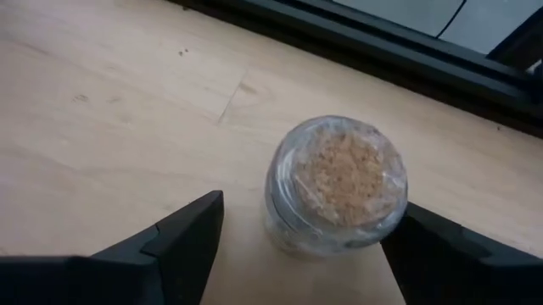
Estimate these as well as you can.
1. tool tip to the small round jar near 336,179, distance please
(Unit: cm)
3.9 centimeters
